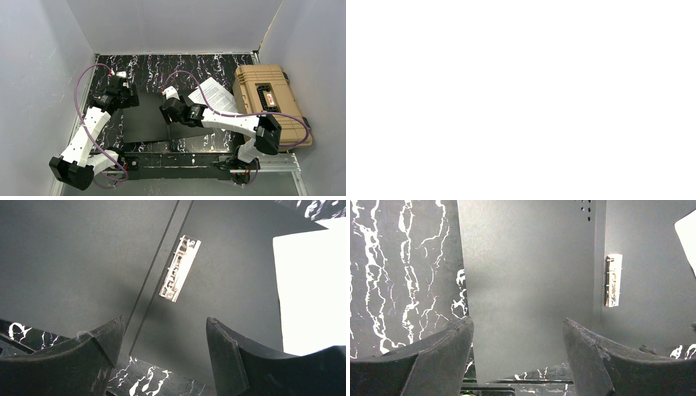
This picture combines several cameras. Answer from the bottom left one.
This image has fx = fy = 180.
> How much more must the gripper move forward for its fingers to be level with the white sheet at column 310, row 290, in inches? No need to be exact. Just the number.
4
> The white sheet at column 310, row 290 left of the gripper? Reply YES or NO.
NO
